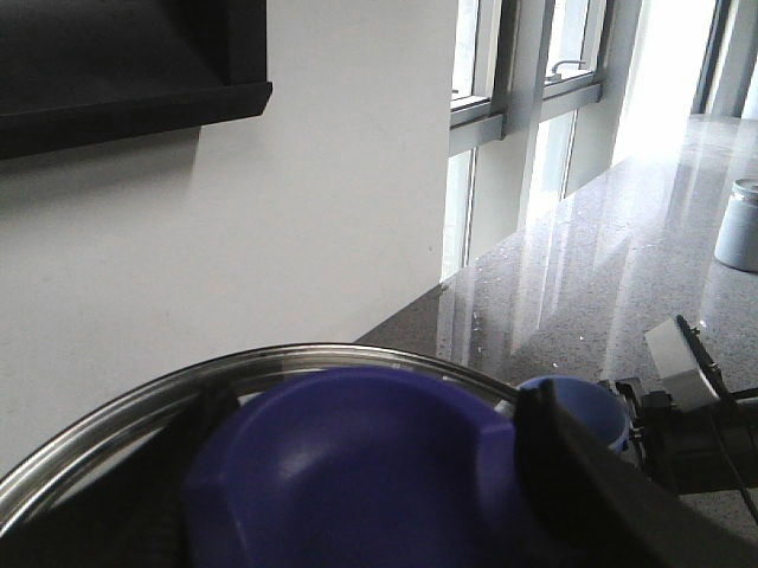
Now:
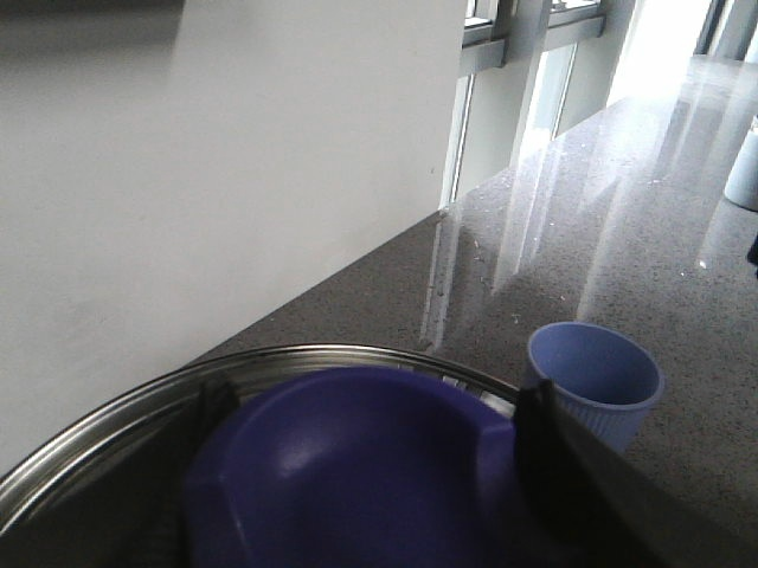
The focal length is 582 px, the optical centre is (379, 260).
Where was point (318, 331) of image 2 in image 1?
hidden
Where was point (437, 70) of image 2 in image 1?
[427, 162]
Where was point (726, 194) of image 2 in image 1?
[717, 256]
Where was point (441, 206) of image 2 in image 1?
[442, 279]
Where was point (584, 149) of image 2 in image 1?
[580, 217]
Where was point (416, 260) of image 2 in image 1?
[417, 334]
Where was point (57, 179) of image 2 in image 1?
[96, 290]
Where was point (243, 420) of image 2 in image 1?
on the gripper
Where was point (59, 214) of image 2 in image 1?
[97, 318]
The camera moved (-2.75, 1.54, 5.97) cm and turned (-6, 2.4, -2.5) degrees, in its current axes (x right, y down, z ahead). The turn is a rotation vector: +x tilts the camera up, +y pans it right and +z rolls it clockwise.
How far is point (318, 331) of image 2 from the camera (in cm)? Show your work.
Match in image 1: hidden, so can't triangulate
Estimated depth ≈ 53.9 cm
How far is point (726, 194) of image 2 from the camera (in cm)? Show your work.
Match in image 1: (717, 256)
Lens distortion: small
With the camera's turn undone = (717, 256) rotated by (6, -2.4, 2.5) degrees = (688, 210)
Shift in x = 688 - 726 = -38 px
Pixels from centre = 688 - 379 = 309 px
Depth = (focal length · move right - pixels from centre · move ahead) / shift = (582 · (-2.75) - 309 · 5.97) / (-38) = (-1600.5 - 1844.73) / (-38) = -3445.23 / (-38) = 90.7 cm
